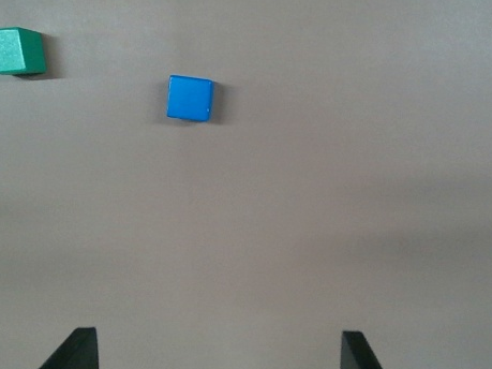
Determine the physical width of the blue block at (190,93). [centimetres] For the blue block at (190,93), the width is 5.1 cm.
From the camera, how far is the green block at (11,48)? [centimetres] The distance between the lens and the green block at (11,48) is 49.6 cm.
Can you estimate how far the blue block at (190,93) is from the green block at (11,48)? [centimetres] The actual distance between the green block at (11,48) and the blue block at (190,93) is close to 22.4 cm.
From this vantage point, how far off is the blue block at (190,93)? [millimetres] In this image, the depth of the blue block at (190,93) is roughly 496 mm.
